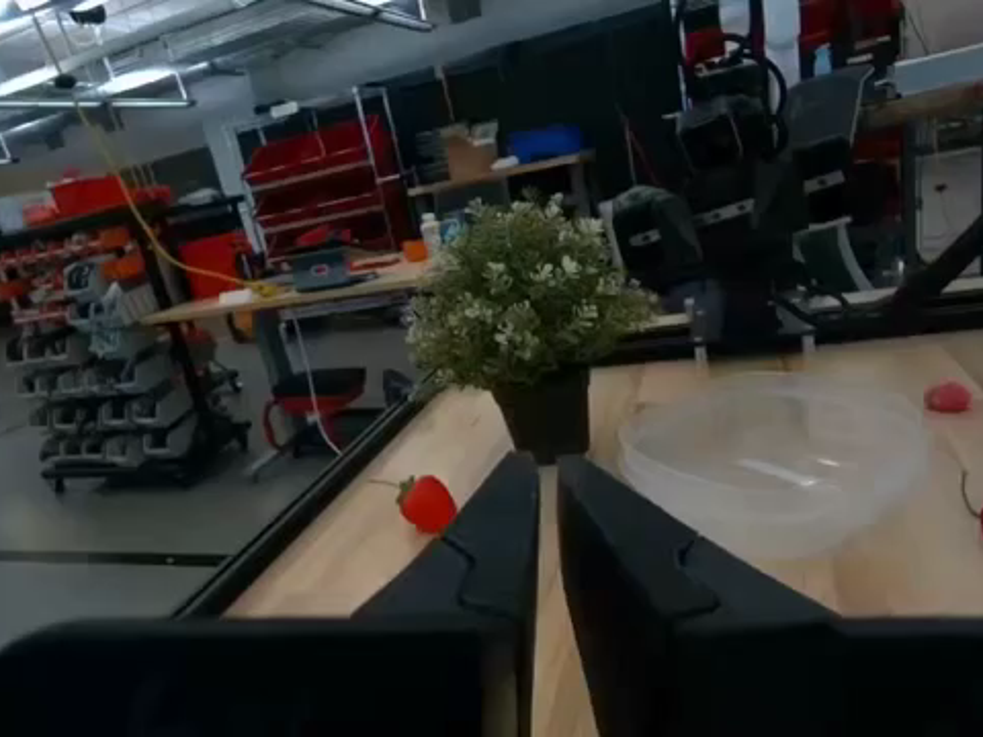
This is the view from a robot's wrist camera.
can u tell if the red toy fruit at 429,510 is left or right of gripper Left
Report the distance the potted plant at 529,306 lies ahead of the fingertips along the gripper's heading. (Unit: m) Around 0.390 m
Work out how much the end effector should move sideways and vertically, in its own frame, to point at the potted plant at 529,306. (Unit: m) Right: 0.021 m, down: 0.067 m
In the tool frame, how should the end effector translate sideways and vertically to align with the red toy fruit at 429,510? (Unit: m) Left: 0.054 m, down: 0.211 m
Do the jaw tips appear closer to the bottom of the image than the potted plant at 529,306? Yes
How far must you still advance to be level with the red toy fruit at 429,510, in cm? Around 33.7 cm
